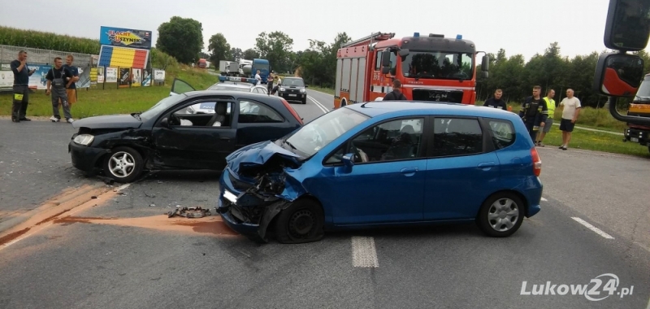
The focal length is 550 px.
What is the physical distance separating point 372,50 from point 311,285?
13.1 meters

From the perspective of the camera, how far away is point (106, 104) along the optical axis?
74.5 feet

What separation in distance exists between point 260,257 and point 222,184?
1.26 m

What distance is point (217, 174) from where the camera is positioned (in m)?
9.73

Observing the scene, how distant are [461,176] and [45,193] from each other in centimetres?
556

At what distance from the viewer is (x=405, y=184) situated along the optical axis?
20.0ft

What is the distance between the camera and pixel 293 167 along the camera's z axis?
5.97 m

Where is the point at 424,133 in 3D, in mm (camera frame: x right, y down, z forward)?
(1150, -239, 6316)

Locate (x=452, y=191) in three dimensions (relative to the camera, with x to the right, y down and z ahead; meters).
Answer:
(1.46, 0.43, 6.30)

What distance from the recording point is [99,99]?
25344 mm

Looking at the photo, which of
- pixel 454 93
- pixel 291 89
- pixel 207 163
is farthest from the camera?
pixel 291 89

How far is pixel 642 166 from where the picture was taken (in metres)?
14.5

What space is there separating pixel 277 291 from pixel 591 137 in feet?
77.8

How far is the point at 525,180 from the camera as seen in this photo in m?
6.59

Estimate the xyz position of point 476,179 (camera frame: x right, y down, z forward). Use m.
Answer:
(1.77, 0.29, 6.38)

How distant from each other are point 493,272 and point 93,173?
609 cm

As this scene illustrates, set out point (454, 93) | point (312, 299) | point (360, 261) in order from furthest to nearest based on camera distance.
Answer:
point (454, 93) → point (360, 261) → point (312, 299)

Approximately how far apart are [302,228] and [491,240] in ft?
7.64

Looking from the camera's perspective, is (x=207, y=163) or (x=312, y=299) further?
(x=207, y=163)

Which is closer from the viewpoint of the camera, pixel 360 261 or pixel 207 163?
pixel 360 261

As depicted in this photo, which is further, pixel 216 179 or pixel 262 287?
pixel 216 179

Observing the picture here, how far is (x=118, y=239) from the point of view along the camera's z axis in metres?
5.81

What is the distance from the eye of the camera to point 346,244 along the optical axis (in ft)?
19.9
